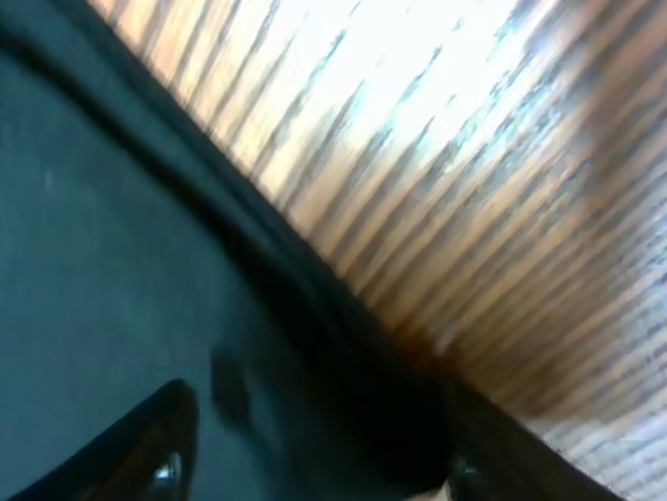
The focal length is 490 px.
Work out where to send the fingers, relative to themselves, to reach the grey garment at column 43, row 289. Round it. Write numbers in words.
left seven centimetres, up one centimetre, forward three centimetres

